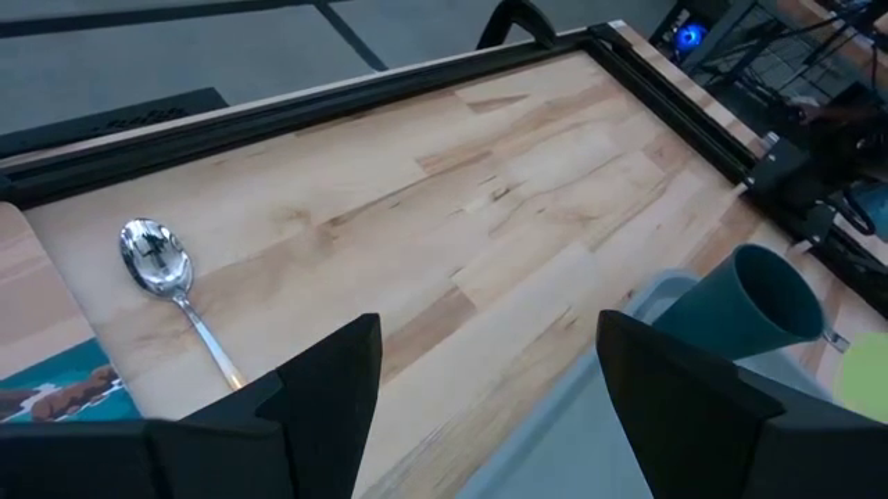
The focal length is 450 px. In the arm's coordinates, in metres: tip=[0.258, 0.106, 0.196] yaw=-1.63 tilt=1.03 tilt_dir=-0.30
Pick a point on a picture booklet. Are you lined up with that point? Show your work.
Picture booklet: pixel (57, 386)
Spot straight below the gripper: (338, 481)
Offset right in the image ≈ -0.155 m
Offset up in the image ≈ 0.035 m
Image right, in the arm's axes = (cos(yaw), sin(yaw)) = (cos(-1.63), sin(-1.63)) = (-0.059, -0.998)
Image up, in the arm's axes = (-sin(yaw), cos(yaw)) = (0.998, -0.059)
Move = offset right * image right + offset up * image up = -0.155 * (-0.059, -0.998) + 0.035 * (0.998, -0.059) = (0.044, 0.153) m
New position = tip + move = (0.258, 0.106) + (0.044, 0.153) = (0.302, 0.259) m
Length of the move = sqrt(0.044^2 + 0.153^2) = 0.159 m
Lined up (within 0.02 m)? 0.159 >= 0.02, so no
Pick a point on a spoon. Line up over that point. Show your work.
Spoon: pixel (165, 277)
Spot straight below the gripper: (338, 481)
Offset right in the image ≈ -0.125 m
Offset up in the image ≈ 0.104 m
Image right, in the arm's axes = (cos(yaw), sin(yaw)) = (cos(-1.63), sin(-1.63)) = (-0.059, -0.998)
Image up, in the arm's axes = (-sin(yaw), cos(yaw)) = (0.998, -0.059)
Move = offset right * image right + offset up * image up = -0.125 * (-0.059, -0.998) + 0.104 * (0.998, -0.059) = (0.111, 0.119) m
New position = tip + move = (0.258, 0.106) + (0.111, 0.119) = (0.369, 0.225) m
Length of the move = sqrt(0.111^2 + 0.119^2) = 0.163 m
Lined up to begin with (within 0.02 m)? 0.163 >= 0.02, so no
